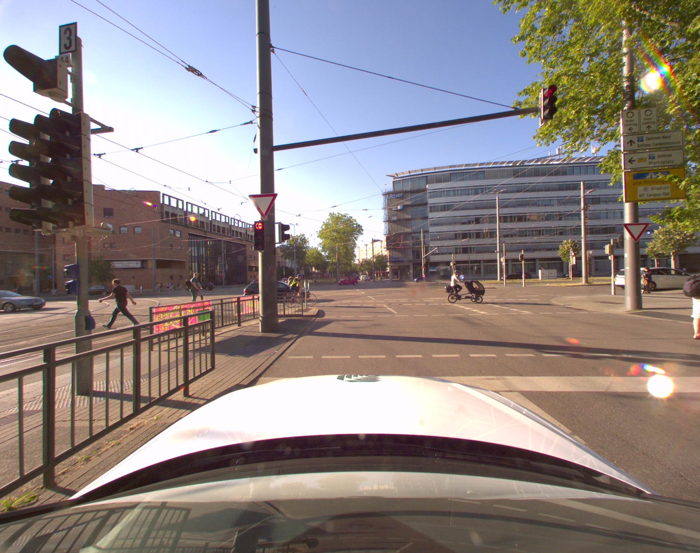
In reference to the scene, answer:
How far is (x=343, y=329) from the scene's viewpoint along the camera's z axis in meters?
7.82

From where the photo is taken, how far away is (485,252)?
5819 cm

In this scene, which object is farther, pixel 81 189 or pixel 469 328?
pixel 469 328

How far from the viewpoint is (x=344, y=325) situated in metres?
8.35

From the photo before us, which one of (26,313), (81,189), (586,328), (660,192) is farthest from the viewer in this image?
(26,313)

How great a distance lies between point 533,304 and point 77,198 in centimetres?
1598

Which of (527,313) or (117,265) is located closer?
(527,313)

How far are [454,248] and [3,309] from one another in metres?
62.3

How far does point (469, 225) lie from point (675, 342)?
2255 inches

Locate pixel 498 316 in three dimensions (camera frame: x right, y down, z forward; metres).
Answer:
(5.19, 1.50, 9.48)

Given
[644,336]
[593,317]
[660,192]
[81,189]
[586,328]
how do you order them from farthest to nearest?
[660,192] → [593,317] → [586,328] → [644,336] → [81,189]

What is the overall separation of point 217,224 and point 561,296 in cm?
7611

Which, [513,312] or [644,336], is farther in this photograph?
[513,312]

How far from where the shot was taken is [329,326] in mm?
8226

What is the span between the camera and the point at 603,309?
10.9 m

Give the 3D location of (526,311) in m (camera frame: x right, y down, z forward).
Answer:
(6.98, 1.46, 10.64)

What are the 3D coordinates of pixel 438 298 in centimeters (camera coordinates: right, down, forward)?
(535, 149, 1676)

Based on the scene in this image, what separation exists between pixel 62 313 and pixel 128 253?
47.1 m

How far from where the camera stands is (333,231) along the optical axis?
66.9m

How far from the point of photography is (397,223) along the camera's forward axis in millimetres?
63870

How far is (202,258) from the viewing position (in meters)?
63.7

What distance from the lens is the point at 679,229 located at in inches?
434

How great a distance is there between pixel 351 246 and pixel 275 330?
226 feet
